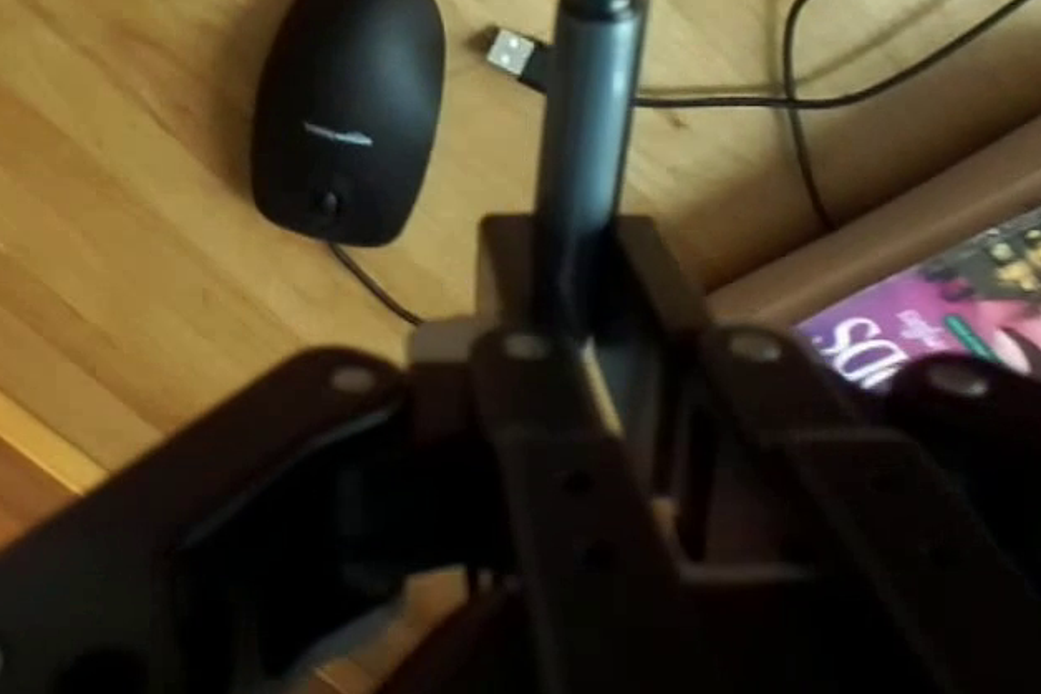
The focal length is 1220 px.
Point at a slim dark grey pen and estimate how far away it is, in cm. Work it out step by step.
Position in the image: (604, 4)
Edges: (544, 115), (628, 126)
Span in pixels = sqrt((628 - 544)^2 + (126 - 115)^2) = 85 px
True span ≈ 1.1 cm
Distance from the camera = focal length * true span / span in pixels = 1220 * 1.1 / 85 = 15.8 cm
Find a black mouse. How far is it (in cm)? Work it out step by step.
Position in the image: (353, 75)
Edges: (261, 78), (438, 114)
Span in pixels = sqrt((438 - 261)^2 + (114 - 78)^2) = 181 px
True span ≈ 5.8 cm
Distance from the camera = focal length * true span / span in pixels = 1220 * 5.8 / 181 = 39.1 cm
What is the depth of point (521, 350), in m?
0.13
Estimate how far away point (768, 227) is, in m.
0.41
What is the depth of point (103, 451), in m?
0.53
